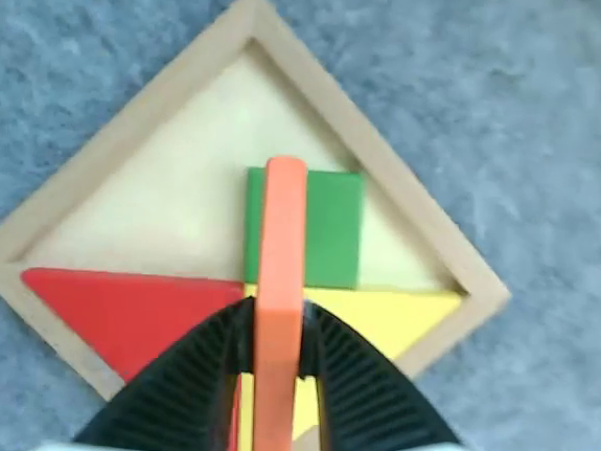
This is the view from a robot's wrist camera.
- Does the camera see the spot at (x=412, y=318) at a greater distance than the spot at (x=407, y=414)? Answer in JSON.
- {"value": true}
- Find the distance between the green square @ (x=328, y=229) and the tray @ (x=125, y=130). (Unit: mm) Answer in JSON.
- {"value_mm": 67}
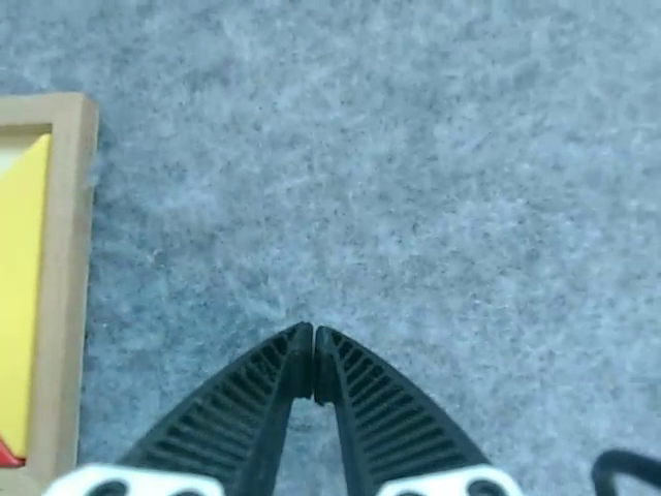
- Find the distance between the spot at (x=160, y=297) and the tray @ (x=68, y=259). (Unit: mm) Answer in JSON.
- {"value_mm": 28}
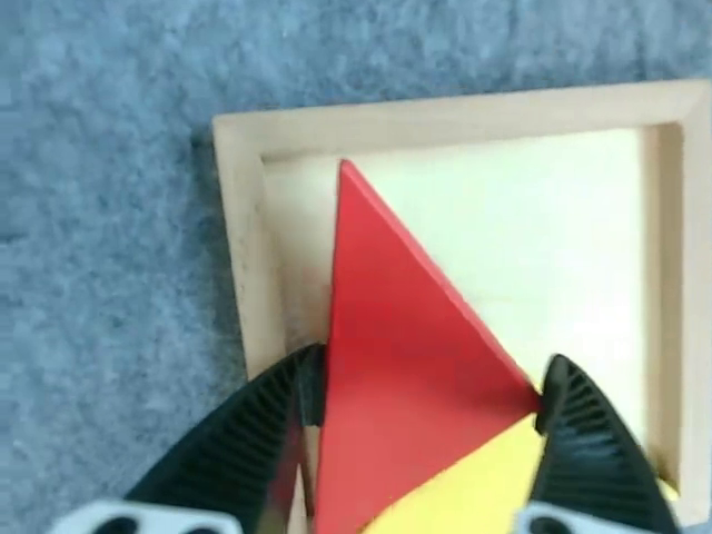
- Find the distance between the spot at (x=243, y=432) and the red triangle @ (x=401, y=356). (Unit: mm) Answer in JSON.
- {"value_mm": 35}
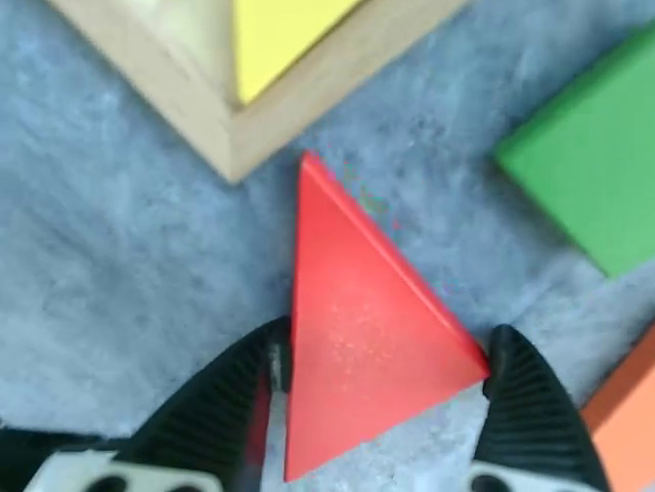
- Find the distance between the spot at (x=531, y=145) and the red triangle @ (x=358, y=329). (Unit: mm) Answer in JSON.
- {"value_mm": 52}
